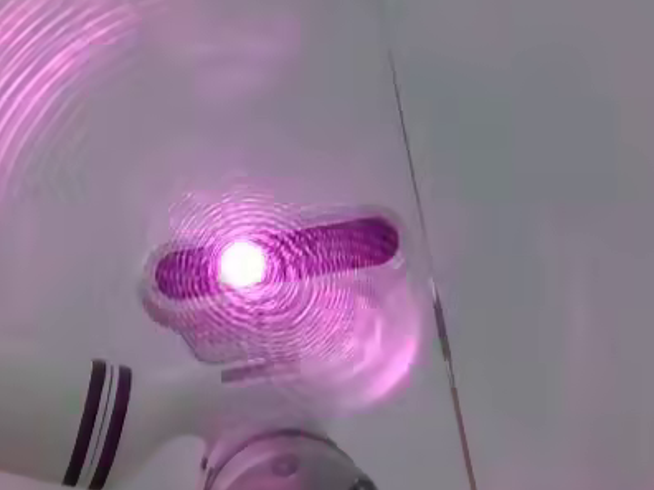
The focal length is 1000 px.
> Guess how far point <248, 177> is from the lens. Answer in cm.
Approximately 74.1 cm.
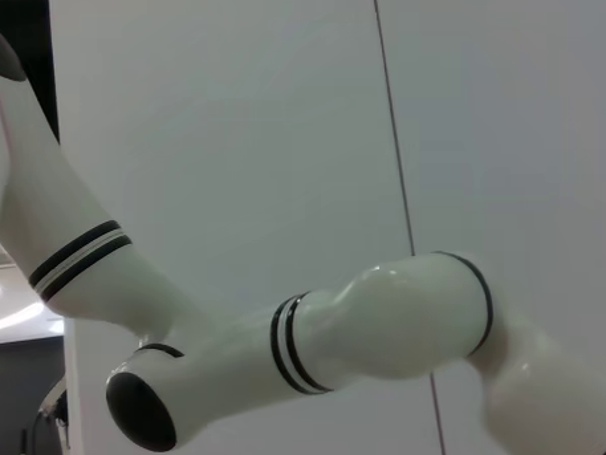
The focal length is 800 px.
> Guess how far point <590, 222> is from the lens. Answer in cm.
Approximately 93.4 cm.
